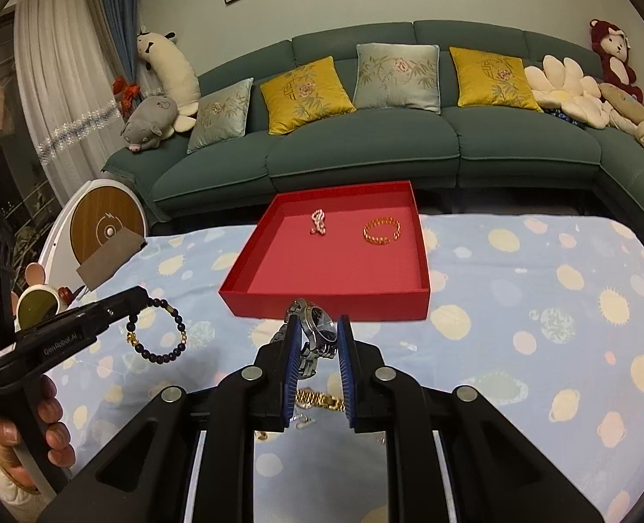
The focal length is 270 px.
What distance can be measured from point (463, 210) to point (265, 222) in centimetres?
90.7

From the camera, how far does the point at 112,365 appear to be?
0.298 metres

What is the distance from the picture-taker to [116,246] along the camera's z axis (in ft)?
1.852

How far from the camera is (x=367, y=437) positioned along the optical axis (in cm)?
19.2

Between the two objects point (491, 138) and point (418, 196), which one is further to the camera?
point (418, 196)

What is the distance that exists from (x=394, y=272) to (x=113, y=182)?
1.332 meters

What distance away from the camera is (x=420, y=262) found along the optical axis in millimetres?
311

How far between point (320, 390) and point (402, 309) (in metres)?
0.116

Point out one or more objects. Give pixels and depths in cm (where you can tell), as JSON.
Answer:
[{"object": "dark bead bracelet", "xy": [157, 331]}, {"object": "silver watch", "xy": [318, 318], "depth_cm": 13.4}, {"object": "gold watch band", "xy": [319, 399]}, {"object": "tabletop", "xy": [534, 275], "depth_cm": 26.5}, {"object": "gold bracelet", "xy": [381, 230]}]

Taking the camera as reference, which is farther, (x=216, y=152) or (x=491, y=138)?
(x=216, y=152)

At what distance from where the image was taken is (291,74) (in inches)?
44.27

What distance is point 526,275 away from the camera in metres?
0.270

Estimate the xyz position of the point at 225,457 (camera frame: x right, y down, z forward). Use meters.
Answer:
(-0.022, 0.045, 0.046)

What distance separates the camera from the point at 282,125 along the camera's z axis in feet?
3.691

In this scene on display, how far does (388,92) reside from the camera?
1.003 metres

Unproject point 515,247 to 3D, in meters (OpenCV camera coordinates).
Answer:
(0.276, -0.018, 0.307)

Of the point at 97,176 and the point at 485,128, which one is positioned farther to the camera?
the point at 97,176

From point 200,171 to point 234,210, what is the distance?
30.4 centimetres
